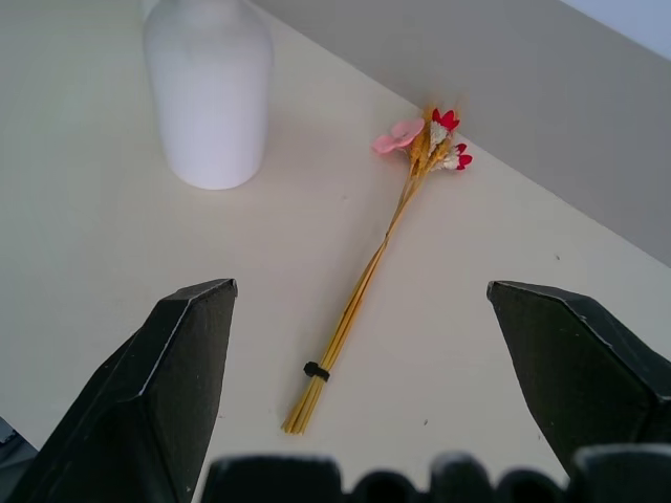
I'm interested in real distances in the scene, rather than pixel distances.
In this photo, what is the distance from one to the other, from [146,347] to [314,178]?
29.2 cm

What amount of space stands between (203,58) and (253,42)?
1.16 inches

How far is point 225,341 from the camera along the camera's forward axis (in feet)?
0.319

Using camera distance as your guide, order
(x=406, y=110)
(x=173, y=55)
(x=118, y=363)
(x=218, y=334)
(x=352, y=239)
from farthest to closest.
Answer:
1. (x=406, y=110)
2. (x=352, y=239)
3. (x=173, y=55)
4. (x=218, y=334)
5. (x=118, y=363)

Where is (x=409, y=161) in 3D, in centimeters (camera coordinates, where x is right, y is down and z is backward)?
(7.1, -7.9, -37.8)

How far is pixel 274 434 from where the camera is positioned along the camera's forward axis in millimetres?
242

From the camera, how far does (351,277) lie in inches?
12.09

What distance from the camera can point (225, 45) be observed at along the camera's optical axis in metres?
0.233

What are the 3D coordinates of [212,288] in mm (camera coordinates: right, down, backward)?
(-25, 8, -88)

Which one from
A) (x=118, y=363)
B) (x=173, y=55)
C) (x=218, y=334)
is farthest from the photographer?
(x=173, y=55)

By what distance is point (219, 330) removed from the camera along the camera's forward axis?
92 mm

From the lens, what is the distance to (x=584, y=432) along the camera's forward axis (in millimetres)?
70

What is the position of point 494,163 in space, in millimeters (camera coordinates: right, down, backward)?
(163, -85, -414)

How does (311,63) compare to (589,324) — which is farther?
(311,63)

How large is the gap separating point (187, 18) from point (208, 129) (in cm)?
6.6

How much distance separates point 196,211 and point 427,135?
8.36 inches

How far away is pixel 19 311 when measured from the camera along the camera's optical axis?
0.241 meters

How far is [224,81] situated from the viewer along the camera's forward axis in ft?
0.801

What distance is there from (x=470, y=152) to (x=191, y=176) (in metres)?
0.267

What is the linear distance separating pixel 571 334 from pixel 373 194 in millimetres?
288

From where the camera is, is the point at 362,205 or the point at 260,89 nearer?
the point at 260,89

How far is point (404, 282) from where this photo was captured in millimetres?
315

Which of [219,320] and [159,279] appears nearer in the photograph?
[219,320]
